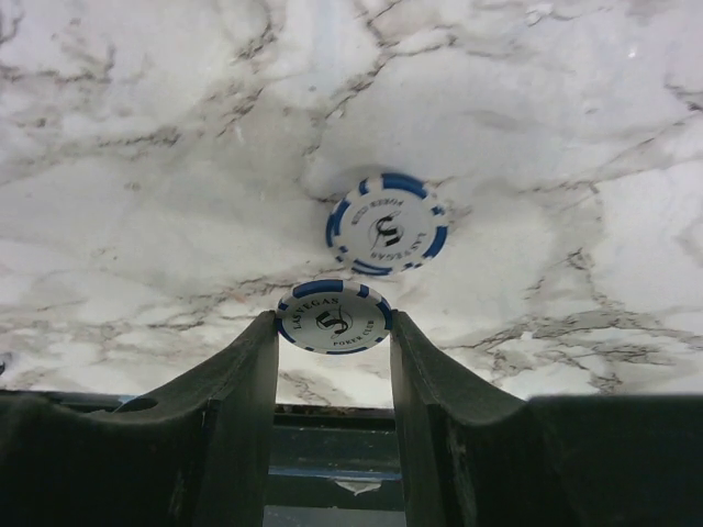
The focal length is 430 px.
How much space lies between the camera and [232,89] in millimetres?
143

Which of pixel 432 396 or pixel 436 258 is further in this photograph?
pixel 436 258

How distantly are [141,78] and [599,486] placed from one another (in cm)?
16.2

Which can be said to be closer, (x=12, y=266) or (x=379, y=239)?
(x=379, y=239)

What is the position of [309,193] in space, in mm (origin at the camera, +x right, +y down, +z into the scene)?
(-18, -28, 168)

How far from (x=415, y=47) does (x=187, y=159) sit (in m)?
0.090

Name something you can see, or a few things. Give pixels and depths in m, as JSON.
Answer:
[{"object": "white-and-blue chip", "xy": [333, 315], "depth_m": 0.145}]

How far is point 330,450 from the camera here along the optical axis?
0.304 meters

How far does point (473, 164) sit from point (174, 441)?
14.1 cm

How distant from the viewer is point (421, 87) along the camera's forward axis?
14.1cm

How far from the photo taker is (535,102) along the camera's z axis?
143 mm

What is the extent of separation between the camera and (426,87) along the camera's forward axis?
141mm

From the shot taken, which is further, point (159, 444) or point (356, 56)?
point (356, 56)

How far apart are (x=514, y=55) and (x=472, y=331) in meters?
0.129

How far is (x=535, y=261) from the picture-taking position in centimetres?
18.7

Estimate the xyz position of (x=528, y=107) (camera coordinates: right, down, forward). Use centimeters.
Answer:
(5.9, -5.3, 14.4)

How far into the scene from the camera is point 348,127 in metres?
0.151

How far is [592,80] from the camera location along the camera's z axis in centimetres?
13.7
